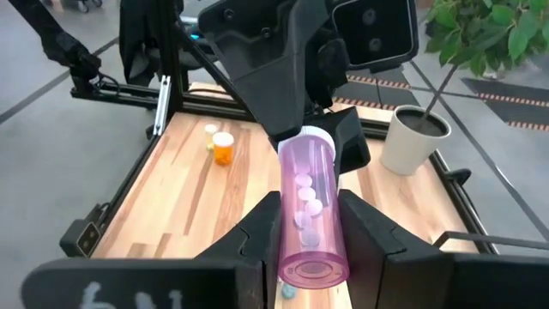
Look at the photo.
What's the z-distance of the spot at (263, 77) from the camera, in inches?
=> Roughly 4.7 inches
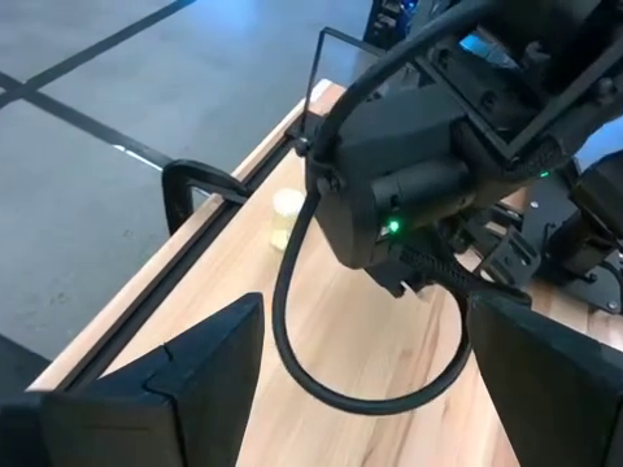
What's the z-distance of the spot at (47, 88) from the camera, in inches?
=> Roughly 69.6 inches
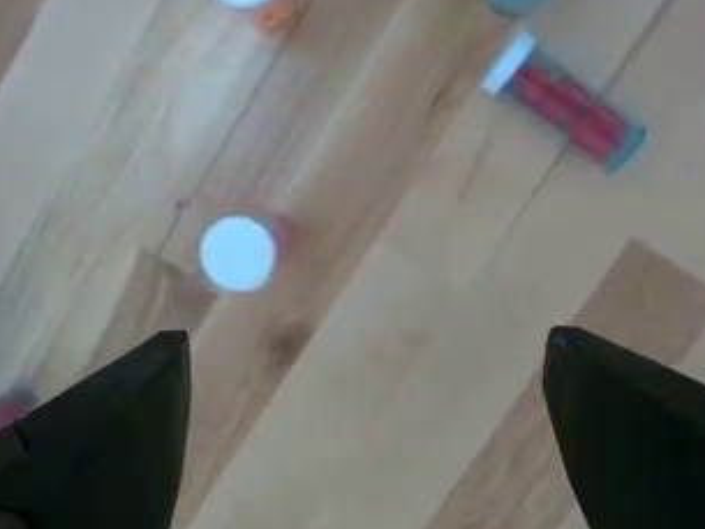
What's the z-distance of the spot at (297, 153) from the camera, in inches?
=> Roughly 12.4 inches
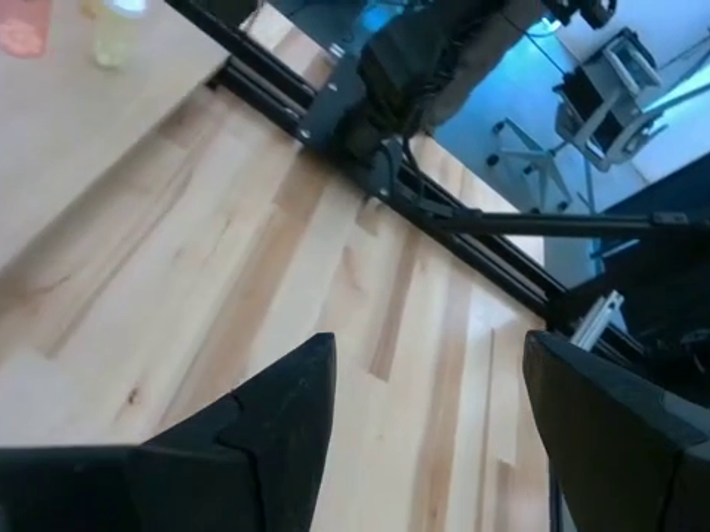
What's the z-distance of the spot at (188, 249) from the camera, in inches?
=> Roughly 15.7 inches
